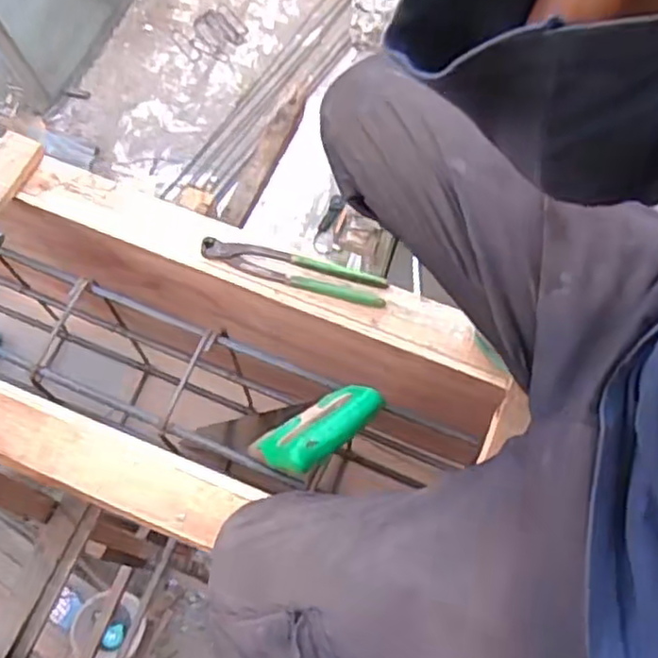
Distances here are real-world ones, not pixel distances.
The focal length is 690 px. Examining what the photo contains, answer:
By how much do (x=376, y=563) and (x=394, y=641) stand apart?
55 mm

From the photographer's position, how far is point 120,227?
2.703 feet

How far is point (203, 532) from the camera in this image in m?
0.722

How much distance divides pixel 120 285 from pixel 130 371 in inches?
9.01

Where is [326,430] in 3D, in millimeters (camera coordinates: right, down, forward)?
(-3, 98, 693)

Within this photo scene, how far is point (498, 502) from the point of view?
19.72 inches

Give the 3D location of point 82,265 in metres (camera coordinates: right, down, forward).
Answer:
(-0.353, -0.091, 0.970)

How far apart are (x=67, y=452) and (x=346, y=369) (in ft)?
1.166

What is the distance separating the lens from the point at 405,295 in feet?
2.630

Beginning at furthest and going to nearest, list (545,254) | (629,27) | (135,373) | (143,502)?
(135,373) > (143,502) > (545,254) > (629,27)

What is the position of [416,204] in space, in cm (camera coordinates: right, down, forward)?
(7.0, -10.0, 55.1)

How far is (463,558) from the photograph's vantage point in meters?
0.498

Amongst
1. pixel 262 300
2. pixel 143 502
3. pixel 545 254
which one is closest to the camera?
pixel 545 254

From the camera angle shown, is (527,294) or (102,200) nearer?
(527,294)

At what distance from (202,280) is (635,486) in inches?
21.57

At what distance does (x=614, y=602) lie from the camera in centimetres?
41.1

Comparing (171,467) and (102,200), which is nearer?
(171,467)

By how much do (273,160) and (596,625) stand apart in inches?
44.26

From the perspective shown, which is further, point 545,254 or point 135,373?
point 135,373

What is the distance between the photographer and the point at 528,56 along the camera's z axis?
20.7 centimetres

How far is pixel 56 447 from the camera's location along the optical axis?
73.7 centimetres

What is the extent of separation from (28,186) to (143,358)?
392mm

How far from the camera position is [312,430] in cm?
69.5
